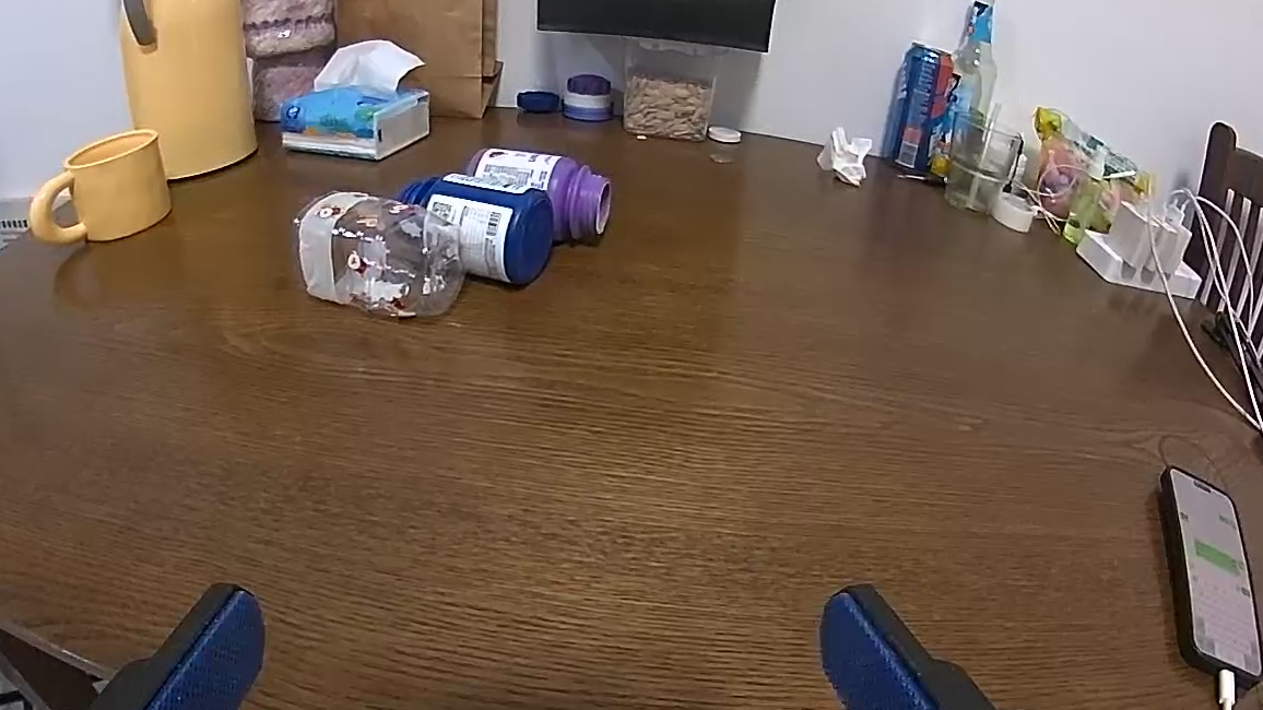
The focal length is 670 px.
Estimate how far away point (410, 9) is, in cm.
70.6
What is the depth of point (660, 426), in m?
0.335
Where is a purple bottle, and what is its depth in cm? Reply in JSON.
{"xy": [579, 194], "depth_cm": 45.1}
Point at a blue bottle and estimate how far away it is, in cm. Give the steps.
Position in the image: (506, 224)
Opposite edges: (466, 270), (482, 182)
Span in pixels = √((482 − 466)² + (270 − 182)²) = 89 px
Actual span ≈ 5.8 cm
Depth = focal length × actual span / span in pixels = 670 × 5.8 / 89 = 43.7 cm
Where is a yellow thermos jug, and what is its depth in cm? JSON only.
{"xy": [184, 61], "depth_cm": 53.9}
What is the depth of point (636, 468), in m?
0.310
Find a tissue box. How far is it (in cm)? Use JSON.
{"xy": [347, 121], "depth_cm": 61.4}
